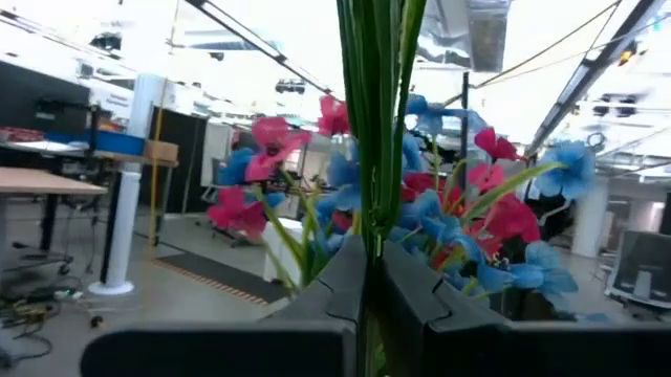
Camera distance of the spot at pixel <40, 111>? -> 242.9 cm.
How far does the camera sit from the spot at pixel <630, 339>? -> 3.5 cm.
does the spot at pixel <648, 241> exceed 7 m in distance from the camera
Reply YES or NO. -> NO.
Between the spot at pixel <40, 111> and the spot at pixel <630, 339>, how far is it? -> 329.6 cm.
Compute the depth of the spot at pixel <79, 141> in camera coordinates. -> 267.6 cm.
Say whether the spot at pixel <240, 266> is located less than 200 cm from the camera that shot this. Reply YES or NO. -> NO.
